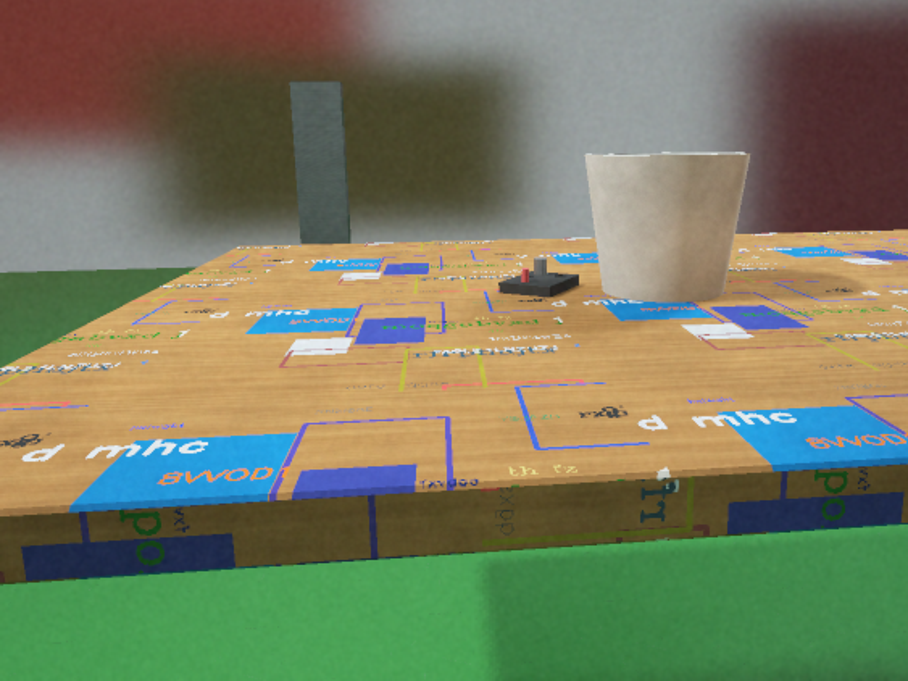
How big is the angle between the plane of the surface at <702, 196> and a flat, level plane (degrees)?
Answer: 82
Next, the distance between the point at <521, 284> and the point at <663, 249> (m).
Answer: 0.125
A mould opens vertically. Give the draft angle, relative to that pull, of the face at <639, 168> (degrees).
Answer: 8
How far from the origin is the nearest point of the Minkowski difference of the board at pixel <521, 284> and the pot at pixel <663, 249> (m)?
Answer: 0.023
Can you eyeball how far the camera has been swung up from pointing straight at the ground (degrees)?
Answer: 75
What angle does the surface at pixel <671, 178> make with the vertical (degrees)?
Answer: 8
